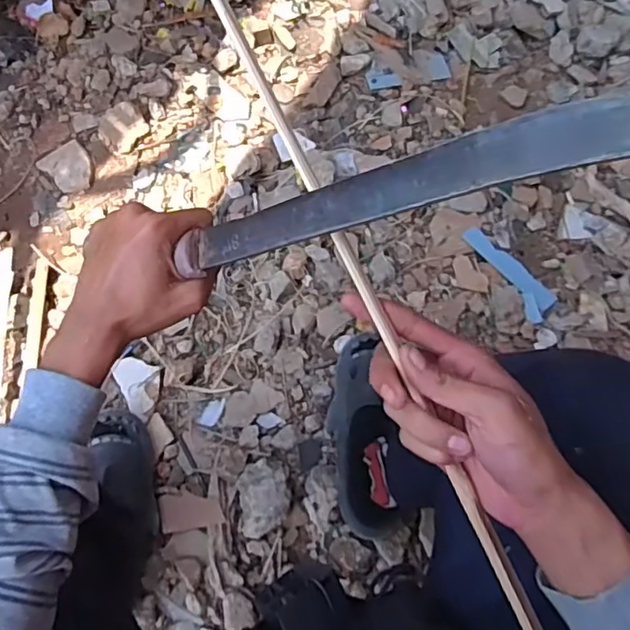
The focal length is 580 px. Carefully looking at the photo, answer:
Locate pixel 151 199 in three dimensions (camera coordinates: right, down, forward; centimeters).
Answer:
(-33.3, -23.4, 110.1)

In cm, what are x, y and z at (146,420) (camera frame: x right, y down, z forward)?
(-28.9, 16.6, 98.7)

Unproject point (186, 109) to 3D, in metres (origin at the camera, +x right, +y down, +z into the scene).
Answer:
(-0.286, -0.454, 1.178)

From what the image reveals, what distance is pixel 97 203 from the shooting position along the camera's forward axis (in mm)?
1091

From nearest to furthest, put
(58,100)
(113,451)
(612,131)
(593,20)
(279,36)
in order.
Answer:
1. (612,131)
2. (113,451)
3. (58,100)
4. (279,36)
5. (593,20)

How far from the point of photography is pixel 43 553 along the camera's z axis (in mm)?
353

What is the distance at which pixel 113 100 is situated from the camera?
3.770 ft

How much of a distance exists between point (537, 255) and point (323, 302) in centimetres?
47.1

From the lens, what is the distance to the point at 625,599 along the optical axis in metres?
0.419

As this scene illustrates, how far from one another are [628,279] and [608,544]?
3.135ft

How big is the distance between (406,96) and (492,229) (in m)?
0.354

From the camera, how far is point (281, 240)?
374 mm

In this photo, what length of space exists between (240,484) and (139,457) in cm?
16.2

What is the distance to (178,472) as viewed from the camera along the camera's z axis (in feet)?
3.211

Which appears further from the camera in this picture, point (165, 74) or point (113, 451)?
point (165, 74)

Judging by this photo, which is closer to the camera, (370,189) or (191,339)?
(370,189)

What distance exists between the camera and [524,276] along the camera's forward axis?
1191mm

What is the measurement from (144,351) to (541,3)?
4.253 feet

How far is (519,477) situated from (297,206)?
20.7 cm

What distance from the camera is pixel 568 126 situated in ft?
0.969

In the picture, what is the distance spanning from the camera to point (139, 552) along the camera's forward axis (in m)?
0.896

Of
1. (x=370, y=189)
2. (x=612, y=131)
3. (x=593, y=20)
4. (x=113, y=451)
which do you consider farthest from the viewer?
(x=593, y=20)

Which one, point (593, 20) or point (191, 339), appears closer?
point (191, 339)
